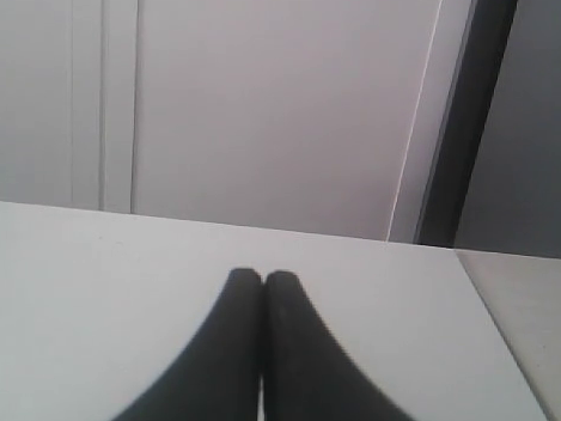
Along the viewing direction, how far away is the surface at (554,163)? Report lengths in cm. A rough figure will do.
109
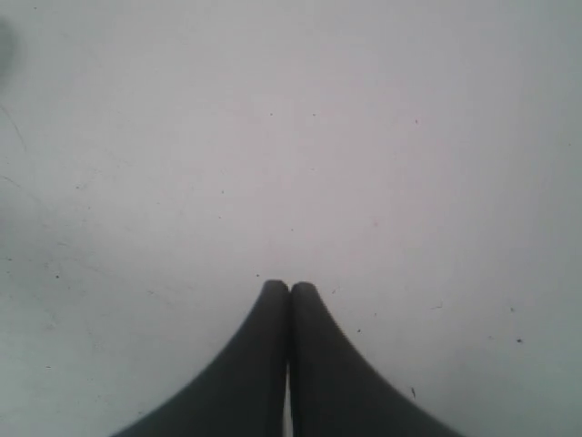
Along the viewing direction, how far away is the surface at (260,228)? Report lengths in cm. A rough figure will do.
29
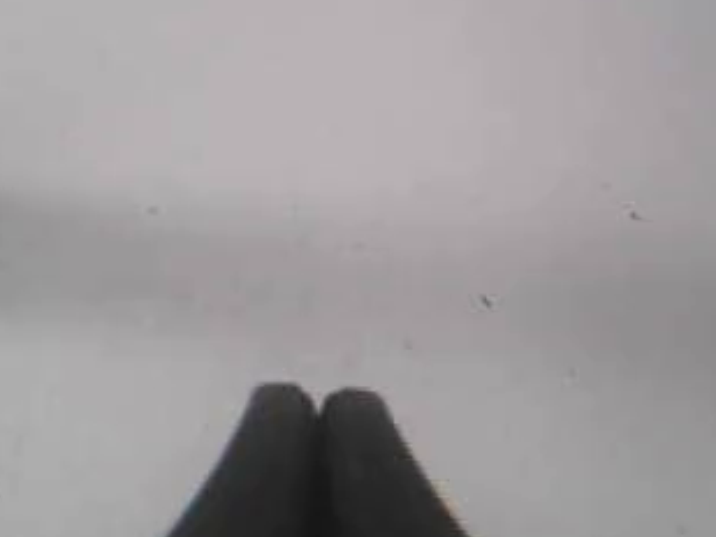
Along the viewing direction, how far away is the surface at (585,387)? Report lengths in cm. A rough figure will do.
36
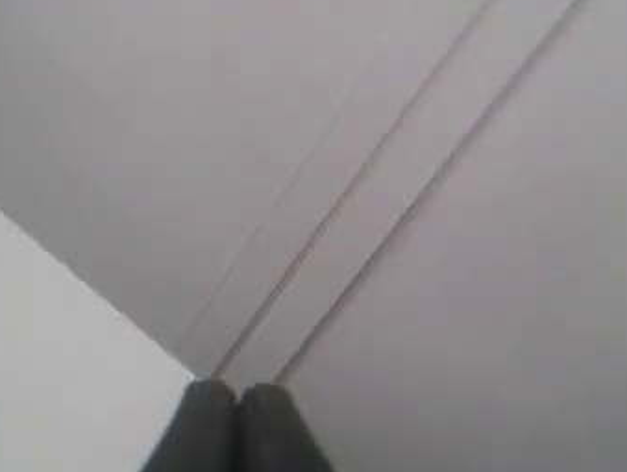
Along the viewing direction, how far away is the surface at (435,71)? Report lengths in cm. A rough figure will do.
91
